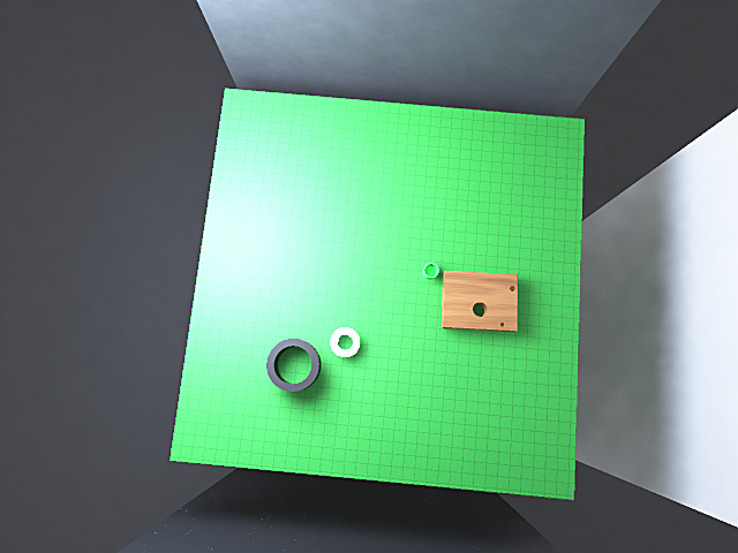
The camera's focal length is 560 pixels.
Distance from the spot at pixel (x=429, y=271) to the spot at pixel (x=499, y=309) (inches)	6.6
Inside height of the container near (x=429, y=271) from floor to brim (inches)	0.8
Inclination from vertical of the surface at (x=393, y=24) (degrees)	0
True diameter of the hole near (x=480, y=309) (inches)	1.2
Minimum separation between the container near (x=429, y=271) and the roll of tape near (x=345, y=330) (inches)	7.4
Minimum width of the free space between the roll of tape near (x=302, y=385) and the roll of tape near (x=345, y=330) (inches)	1.2
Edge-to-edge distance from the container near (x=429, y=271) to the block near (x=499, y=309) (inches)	0.5
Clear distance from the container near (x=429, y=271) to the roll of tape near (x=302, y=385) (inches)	10.9
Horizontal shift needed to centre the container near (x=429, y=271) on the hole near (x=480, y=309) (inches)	5.1
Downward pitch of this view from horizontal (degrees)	80
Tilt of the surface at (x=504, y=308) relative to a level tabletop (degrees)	0
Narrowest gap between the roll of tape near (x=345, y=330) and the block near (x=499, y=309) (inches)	6.9
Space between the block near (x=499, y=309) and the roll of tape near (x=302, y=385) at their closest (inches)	10.4
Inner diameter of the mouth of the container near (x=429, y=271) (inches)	1.1
